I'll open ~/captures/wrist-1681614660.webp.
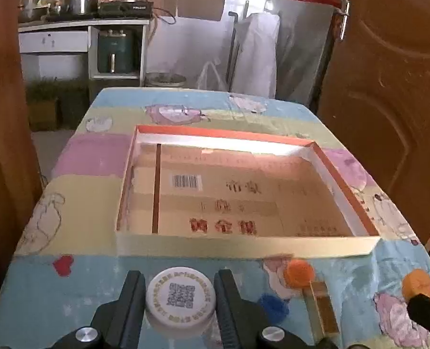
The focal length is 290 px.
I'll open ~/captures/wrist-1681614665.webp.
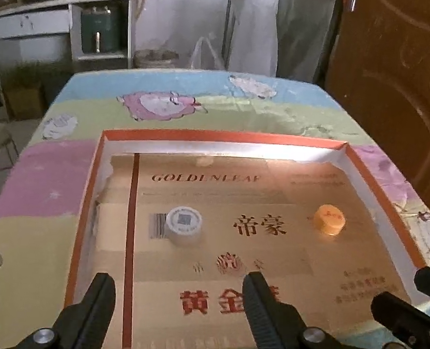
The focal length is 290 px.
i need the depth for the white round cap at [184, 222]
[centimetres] approx. 22.8 cm
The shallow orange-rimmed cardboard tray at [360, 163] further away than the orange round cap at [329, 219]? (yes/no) yes
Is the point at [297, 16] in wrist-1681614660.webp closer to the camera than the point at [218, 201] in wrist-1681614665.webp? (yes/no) no
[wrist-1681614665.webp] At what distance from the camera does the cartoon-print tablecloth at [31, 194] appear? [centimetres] approx. 24.6 cm
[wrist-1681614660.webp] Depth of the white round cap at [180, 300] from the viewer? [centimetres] approx. 10.9 cm
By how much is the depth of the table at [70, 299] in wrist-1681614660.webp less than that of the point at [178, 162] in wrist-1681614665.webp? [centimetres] 10.3 cm
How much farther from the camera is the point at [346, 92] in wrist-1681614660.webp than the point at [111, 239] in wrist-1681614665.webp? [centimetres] 82.3 cm
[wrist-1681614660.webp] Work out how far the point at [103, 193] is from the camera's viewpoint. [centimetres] approx. 33.3 cm
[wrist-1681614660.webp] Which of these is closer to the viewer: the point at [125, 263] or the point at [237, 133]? the point at [125, 263]
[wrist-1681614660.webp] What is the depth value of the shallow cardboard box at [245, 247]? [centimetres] approx. 27.8 cm
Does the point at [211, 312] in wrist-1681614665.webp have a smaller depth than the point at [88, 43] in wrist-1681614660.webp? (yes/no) yes
